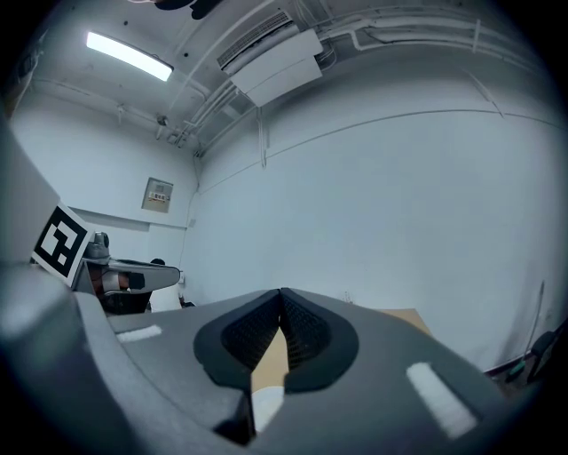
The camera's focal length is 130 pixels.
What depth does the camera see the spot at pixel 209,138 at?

Somewhere near 189.6 cm.

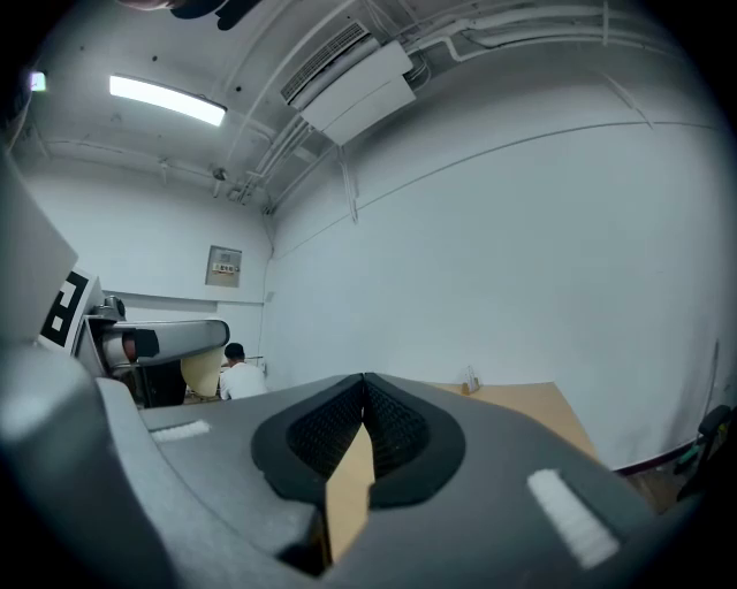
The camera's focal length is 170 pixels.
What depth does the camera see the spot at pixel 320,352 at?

Somewhere near 145.8 cm.

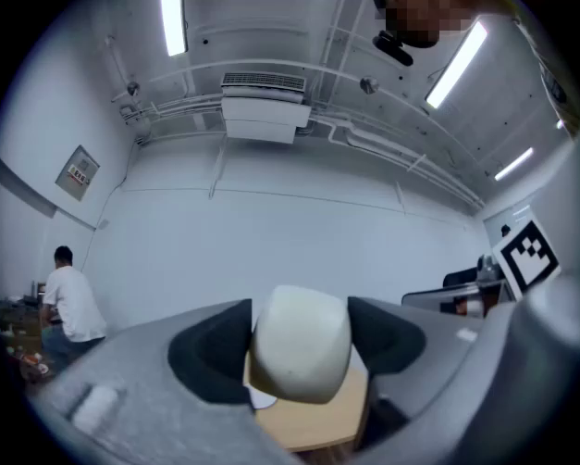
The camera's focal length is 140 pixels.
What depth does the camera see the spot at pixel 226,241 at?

Somewhere near 118.3 cm.

